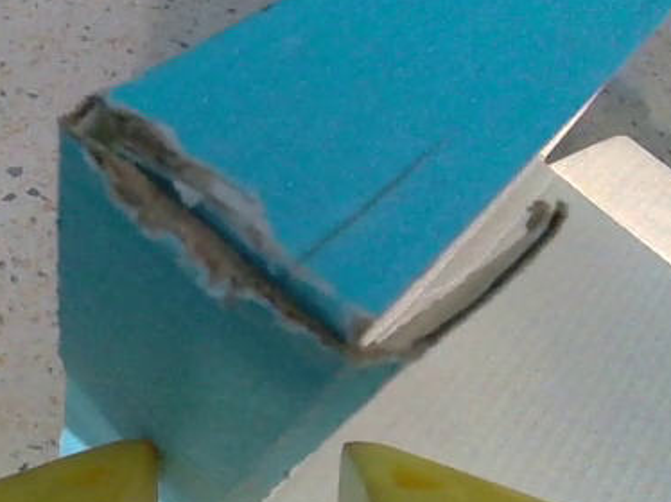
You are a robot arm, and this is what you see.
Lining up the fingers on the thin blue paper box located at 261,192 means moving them 0.001 metres right and 0.052 metres up.
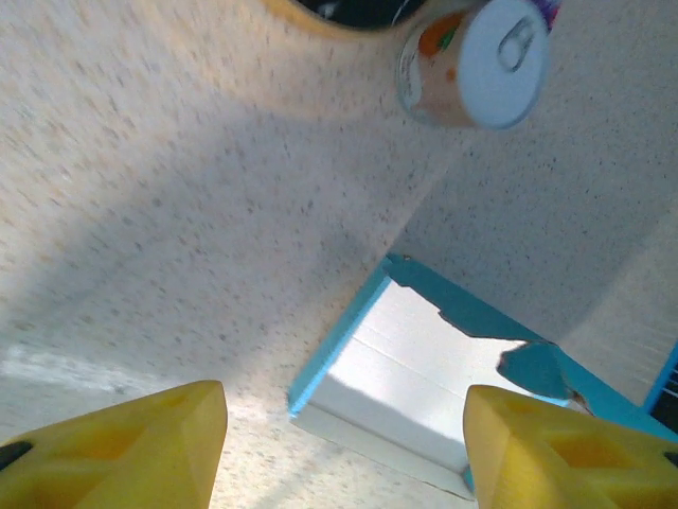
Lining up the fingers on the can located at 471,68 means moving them 0.072 metres right and 0.061 metres up.
